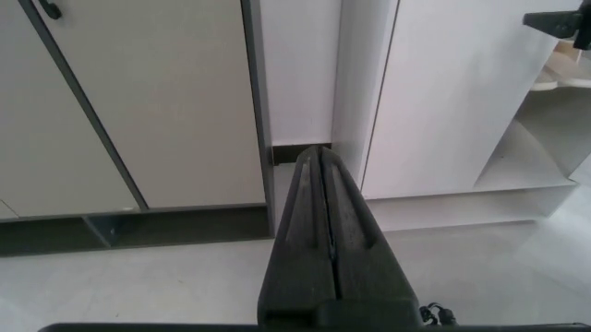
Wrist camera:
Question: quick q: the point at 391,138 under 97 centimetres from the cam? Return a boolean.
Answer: true

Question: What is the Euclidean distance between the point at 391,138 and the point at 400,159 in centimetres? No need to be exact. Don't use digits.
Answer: six centimetres

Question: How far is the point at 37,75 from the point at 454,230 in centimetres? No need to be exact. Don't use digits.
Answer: eighty-seven centimetres

